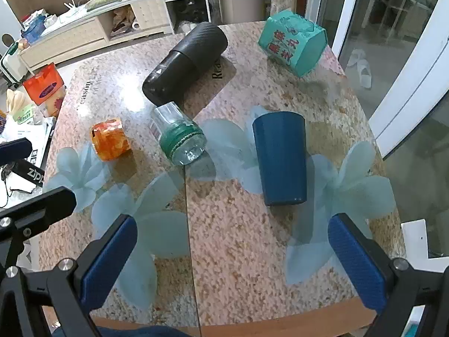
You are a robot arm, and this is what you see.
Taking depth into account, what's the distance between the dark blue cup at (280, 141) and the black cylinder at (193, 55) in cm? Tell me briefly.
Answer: roughly 20 cm
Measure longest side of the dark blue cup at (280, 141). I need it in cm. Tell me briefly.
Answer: About 11 cm, I think.
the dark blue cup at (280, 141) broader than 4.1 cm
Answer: Yes.
